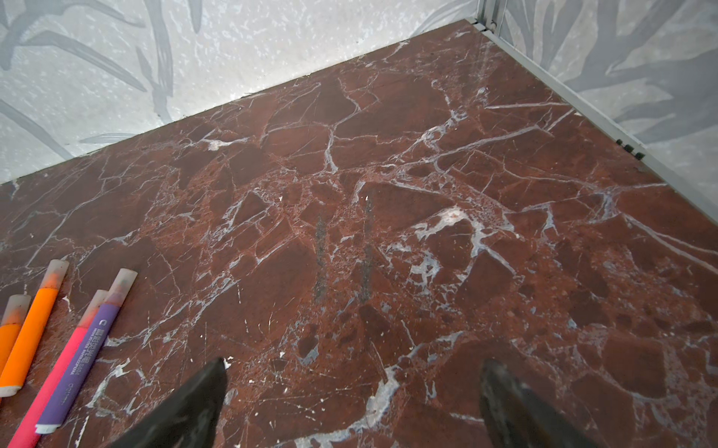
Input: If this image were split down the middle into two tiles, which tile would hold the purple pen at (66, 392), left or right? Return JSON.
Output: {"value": "left"}
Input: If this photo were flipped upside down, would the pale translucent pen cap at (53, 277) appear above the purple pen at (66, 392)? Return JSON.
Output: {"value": "no"}
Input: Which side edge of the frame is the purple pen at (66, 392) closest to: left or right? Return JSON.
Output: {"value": "left"}
